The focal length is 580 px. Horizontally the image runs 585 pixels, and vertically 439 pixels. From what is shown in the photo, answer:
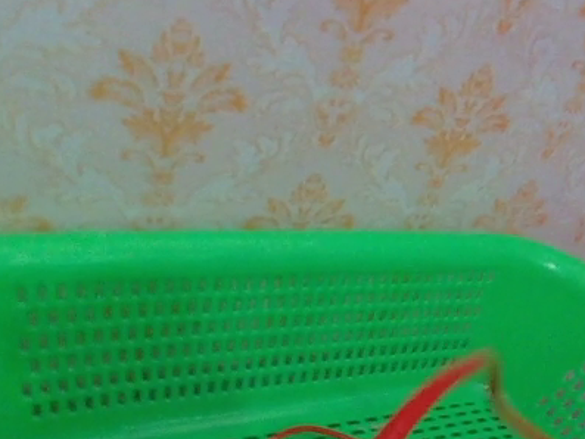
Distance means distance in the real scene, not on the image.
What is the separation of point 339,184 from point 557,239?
0.184 metres

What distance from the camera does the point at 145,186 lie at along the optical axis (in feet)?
0.817

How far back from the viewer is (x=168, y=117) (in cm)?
23.5

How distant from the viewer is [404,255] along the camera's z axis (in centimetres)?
29.8

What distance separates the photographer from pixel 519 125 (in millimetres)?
304

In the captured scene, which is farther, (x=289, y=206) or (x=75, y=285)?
(x=289, y=206)

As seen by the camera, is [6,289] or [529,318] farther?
[529,318]

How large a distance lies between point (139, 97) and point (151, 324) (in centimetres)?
10.0

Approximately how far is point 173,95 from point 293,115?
0.053 metres

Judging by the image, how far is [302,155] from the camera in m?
0.268

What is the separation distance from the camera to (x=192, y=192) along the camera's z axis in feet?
0.850

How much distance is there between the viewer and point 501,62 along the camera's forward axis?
0.902 ft

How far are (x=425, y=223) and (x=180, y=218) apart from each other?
0.456 feet

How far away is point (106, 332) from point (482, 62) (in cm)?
21.0

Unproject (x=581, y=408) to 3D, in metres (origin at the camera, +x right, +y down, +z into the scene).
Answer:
(0.163, 0.107, 0.311)

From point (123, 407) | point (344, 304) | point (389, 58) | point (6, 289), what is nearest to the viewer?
point (6, 289)

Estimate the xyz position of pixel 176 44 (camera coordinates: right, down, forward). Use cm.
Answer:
(-4.2, -6.4, 21.9)

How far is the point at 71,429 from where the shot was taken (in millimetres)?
265

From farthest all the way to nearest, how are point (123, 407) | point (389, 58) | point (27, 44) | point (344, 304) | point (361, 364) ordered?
1. point (361, 364)
2. point (344, 304)
3. point (123, 407)
4. point (389, 58)
5. point (27, 44)

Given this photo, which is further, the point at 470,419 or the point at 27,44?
the point at 470,419

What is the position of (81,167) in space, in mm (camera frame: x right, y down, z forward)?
(-83, -20, 234)

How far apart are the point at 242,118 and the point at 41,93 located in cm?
7.6

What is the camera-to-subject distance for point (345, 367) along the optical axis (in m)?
0.319
